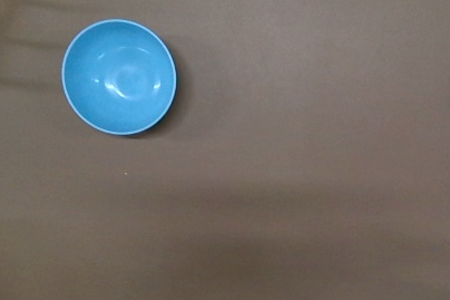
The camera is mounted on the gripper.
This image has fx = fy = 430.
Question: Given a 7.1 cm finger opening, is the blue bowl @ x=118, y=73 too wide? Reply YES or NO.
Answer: YES

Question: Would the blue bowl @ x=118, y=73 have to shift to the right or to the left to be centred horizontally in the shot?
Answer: right

